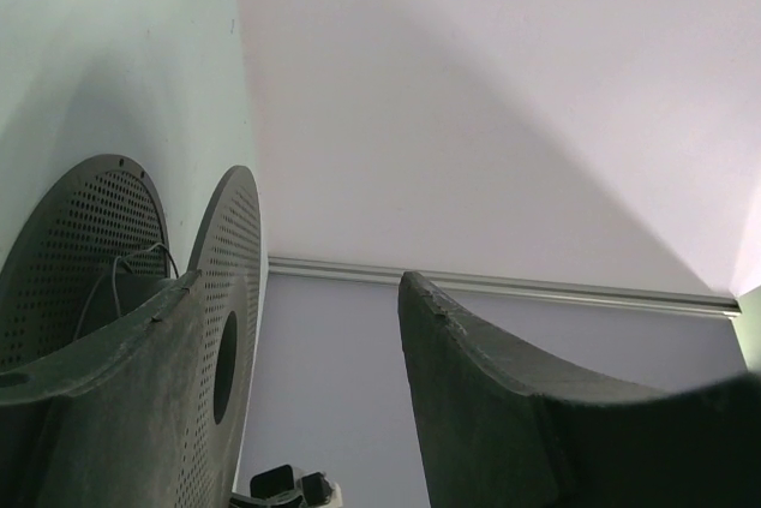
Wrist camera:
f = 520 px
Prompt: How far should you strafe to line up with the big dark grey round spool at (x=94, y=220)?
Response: left 0.095 m

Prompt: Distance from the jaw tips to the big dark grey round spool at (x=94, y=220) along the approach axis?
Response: approximately 0.068 m

